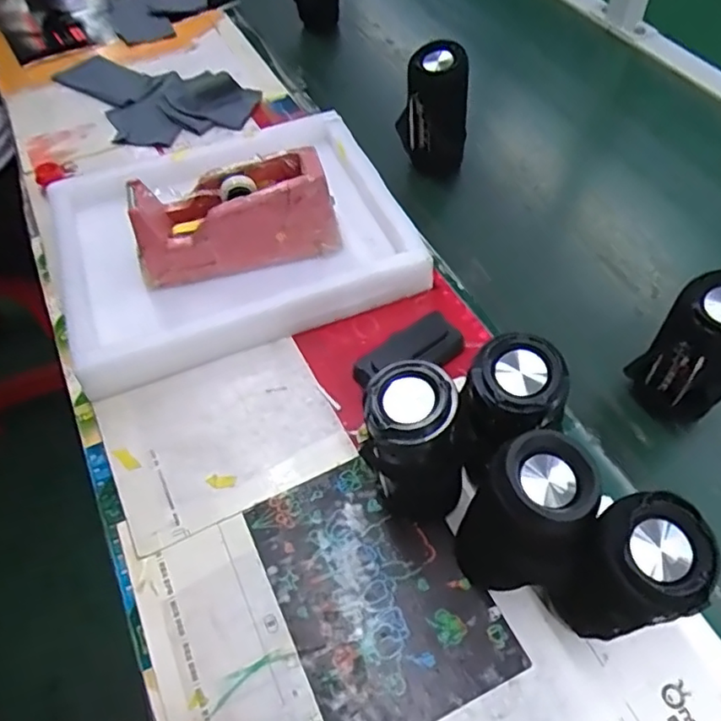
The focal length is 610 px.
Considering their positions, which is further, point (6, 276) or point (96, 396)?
point (6, 276)

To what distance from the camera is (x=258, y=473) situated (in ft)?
1.723

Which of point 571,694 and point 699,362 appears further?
point 699,362

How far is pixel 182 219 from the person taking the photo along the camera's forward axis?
62.4 cm

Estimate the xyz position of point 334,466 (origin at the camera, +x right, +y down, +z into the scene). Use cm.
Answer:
(-2.2, 9.1, 52.9)

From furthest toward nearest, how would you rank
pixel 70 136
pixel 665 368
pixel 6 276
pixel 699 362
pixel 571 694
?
pixel 6 276
pixel 70 136
pixel 665 368
pixel 699 362
pixel 571 694

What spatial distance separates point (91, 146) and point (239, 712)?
27.51 inches

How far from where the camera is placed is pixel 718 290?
45.7 centimetres

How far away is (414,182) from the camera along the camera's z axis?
758mm

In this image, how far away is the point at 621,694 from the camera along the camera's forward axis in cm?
41.9

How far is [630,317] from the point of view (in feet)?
2.116

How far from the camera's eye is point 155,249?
0.592m

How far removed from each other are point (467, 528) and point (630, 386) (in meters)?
0.248

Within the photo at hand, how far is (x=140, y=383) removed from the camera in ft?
1.908

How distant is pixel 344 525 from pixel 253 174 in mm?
354

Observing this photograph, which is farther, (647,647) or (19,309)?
(19,309)

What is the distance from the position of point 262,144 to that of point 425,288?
0.296 meters

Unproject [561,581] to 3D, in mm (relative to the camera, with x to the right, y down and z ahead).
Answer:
(121, 134, 372)

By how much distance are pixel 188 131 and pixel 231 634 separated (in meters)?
0.655

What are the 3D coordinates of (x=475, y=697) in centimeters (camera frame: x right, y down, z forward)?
(7.9, 23.1, 42.1)

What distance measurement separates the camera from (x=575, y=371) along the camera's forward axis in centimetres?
60.4

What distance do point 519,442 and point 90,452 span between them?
0.377m

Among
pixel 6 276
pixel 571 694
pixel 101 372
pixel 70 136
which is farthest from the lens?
pixel 6 276
